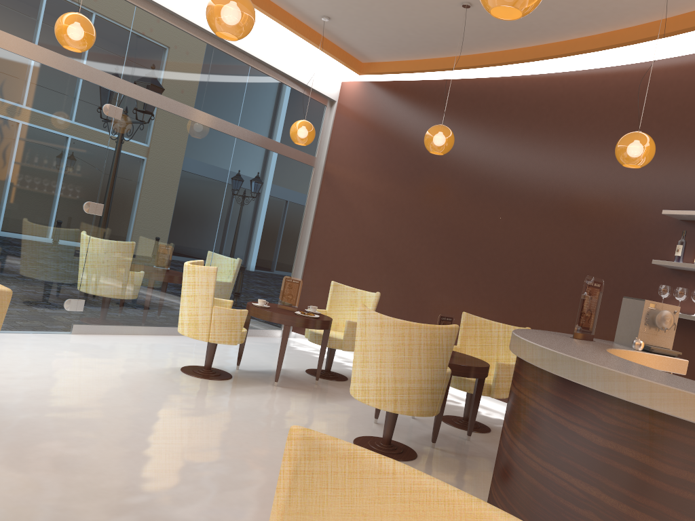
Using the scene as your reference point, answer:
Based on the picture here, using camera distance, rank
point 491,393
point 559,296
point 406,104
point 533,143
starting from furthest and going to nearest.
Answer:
point 406,104 → point 533,143 → point 559,296 → point 491,393

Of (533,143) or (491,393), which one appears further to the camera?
(533,143)

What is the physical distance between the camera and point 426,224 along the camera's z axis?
25.0 ft

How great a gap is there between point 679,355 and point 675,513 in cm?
351

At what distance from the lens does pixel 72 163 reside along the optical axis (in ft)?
19.2

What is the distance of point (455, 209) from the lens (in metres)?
7.38

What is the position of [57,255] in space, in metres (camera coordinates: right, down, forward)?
(-2.83, -0.05, 5.87)

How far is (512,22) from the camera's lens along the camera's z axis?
612 cm

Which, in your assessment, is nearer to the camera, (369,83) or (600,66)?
(600,66)

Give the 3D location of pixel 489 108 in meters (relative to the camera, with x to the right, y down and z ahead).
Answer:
(1.71, -1.83, 7.24)

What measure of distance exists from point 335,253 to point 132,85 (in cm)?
349

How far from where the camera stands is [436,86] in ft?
25.5

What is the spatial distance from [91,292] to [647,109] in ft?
19.2

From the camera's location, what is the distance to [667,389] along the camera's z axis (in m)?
2.16

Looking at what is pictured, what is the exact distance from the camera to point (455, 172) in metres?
7.45

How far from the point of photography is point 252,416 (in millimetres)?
4565

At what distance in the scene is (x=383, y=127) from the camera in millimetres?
8209

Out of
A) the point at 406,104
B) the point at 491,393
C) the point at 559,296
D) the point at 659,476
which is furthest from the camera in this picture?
the point at 406,104

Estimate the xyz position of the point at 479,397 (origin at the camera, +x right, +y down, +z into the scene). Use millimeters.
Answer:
(1115, 1155, 5084)

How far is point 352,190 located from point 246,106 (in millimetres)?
1870

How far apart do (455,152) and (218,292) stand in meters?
3.45

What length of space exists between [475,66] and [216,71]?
3.06m

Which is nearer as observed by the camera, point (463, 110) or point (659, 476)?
point (659, 476)
